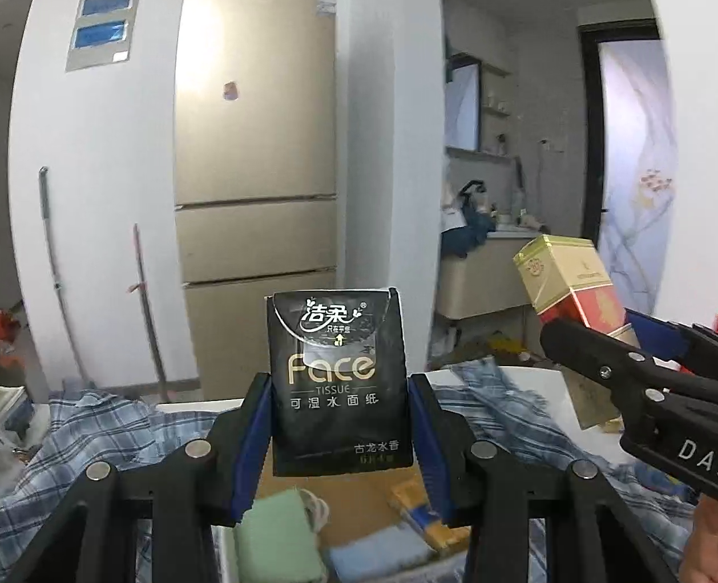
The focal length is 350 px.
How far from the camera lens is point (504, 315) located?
7.657ft

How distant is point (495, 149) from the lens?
77.76 inches

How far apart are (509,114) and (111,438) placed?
96.82 inches

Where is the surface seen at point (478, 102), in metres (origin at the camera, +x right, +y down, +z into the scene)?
(0.743, -1.154, 1.841)

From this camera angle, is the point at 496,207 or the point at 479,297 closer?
the point at 479,297

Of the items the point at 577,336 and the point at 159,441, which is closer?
the point at 577,336

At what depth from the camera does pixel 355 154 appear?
5.095ft

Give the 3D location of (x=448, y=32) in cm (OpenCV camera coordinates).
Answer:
(55.5, -152.6, 161.3)

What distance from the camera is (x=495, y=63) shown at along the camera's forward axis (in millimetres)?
1787

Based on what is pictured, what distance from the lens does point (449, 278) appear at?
1.587m

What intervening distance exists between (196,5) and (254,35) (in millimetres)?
233

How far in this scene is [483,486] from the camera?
0.071 m

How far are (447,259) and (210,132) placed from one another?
1116 mm

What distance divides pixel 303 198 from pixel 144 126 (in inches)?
33.85

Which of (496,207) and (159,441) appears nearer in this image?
(159,441)

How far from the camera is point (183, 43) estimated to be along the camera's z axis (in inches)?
30.53

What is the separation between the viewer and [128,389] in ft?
4.903
